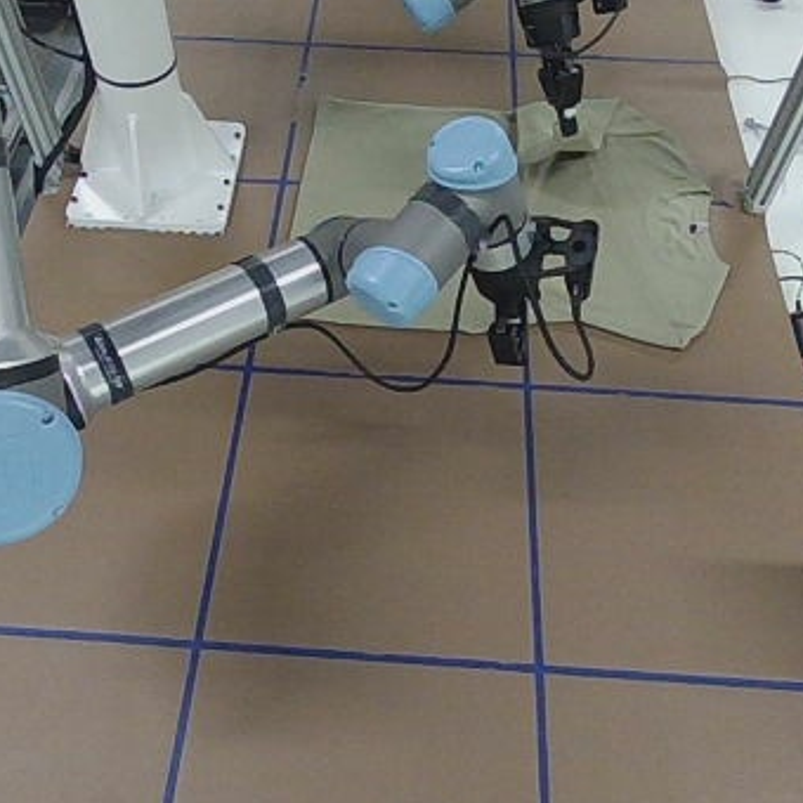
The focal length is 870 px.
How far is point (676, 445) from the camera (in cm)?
118.4
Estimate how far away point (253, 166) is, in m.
1.509
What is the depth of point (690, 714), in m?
0.979
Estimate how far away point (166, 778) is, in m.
0.938
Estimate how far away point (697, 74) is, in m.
1.659
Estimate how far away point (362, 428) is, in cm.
119.1
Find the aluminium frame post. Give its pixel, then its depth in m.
(756, 183), 1.383 m
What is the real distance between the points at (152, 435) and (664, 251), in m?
0.839
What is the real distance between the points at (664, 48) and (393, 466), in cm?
110.0
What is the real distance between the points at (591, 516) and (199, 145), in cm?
84.6
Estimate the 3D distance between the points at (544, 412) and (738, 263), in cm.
43.9
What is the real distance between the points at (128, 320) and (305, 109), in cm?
92.6
